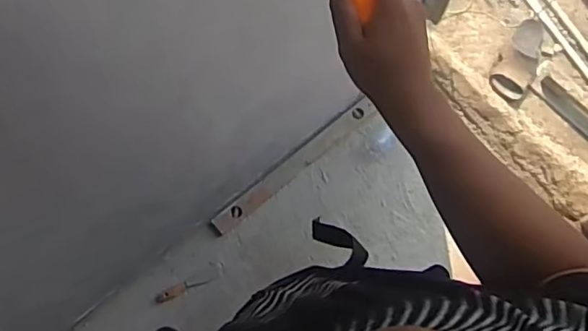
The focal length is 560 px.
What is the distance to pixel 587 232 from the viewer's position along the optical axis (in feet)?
5.175

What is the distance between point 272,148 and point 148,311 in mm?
597

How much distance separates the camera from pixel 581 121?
5.535 feet

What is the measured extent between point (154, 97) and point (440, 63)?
1110 mm

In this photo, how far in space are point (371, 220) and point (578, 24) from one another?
36.64 inches

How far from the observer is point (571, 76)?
1.698m

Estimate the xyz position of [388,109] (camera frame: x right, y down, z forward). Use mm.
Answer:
(84, -49, 496)

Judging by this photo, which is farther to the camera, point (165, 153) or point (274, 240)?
point (274, 240)

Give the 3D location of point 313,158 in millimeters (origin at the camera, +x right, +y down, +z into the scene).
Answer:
(57, -20, 1674)

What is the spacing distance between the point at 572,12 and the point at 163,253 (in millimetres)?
1488

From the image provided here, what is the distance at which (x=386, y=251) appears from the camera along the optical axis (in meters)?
1.627

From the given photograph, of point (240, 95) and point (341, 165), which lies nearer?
point (240, 95)

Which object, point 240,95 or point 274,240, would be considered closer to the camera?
point 240,95

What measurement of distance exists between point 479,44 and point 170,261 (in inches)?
45.16

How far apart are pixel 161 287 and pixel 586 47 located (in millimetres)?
1502

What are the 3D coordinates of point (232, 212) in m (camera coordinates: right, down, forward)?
(-0.176, 0.137, 1.623)

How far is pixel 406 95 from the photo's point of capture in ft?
1.601

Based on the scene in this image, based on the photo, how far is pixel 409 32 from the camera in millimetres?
463

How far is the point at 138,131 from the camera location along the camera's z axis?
0.859 metres

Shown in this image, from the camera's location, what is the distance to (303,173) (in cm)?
166.8

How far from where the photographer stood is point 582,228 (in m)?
1.592
